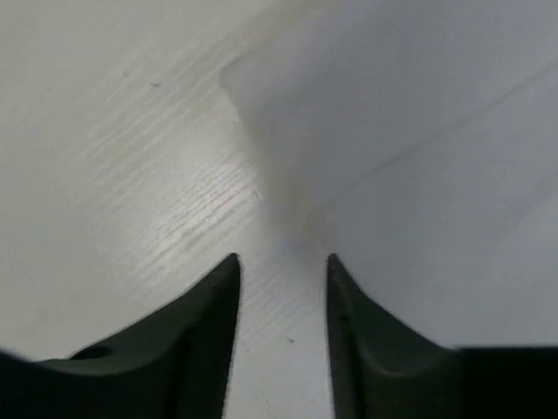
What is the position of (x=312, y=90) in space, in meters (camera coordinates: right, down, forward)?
(0.014, -0.048, 0.191)

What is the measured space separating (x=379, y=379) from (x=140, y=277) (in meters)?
0.17

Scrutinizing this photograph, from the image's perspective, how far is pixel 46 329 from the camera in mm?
224

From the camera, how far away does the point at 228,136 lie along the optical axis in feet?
0.65

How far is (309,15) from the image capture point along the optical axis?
18.5 centimetres

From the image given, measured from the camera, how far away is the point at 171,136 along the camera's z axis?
0.20m

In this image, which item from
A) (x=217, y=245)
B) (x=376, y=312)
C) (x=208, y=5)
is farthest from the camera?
(x=217, y=245)

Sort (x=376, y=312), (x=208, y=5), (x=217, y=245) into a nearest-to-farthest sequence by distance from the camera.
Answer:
1. (x=376, y=312)
2. (x=208, y=5)
3. (x=217, y=245)

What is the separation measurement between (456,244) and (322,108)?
0.08 metres

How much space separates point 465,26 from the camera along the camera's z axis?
181 mm

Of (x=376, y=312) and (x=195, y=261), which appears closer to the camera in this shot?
(x=376, y=312)

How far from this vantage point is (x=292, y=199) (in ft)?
0.66

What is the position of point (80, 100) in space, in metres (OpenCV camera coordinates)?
(-0.082, -0.045, 0.200)

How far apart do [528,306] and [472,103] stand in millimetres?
93

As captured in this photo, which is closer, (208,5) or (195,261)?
(208,5)

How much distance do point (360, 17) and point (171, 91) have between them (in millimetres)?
81

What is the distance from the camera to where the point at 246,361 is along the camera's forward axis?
0.22m

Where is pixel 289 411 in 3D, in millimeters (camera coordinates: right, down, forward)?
(5, 95, 225)

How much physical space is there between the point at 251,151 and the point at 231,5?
0.189 feet

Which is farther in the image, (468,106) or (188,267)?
(188,267)

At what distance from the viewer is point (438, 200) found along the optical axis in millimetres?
197

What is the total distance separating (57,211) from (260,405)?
12.7 cm

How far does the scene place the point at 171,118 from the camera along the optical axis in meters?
0.20
